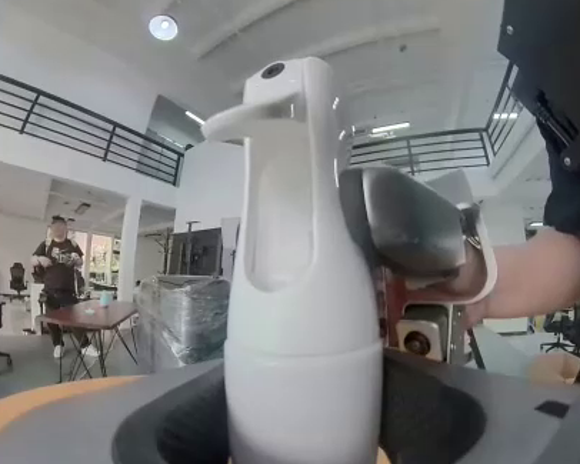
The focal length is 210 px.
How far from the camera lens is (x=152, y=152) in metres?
4.607

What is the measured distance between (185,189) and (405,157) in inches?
203.23

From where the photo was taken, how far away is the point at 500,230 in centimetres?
393.4

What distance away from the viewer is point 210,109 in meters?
6.008

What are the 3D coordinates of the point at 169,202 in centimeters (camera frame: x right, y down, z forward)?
(-293.4, -75.2, 489.1)

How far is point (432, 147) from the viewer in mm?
4195

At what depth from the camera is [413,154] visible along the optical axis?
4302 mm

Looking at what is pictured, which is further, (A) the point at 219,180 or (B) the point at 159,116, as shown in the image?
(B) the point at 159,116

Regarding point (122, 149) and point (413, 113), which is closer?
point (122, 149)

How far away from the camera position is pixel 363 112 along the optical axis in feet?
22.480

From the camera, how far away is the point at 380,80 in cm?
544.5

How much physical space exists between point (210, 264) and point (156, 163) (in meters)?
3.386

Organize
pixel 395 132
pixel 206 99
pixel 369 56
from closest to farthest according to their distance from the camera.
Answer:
pixel 369 56
pixel 206 99
pixel 395 132

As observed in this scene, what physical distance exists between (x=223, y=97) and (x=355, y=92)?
4186 millimetres

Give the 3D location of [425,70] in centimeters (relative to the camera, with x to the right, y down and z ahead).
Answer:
(369.8, -460.0, 465.1)

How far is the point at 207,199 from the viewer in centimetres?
439.3

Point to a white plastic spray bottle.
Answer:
(303, 454)

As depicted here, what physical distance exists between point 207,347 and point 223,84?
7.562m
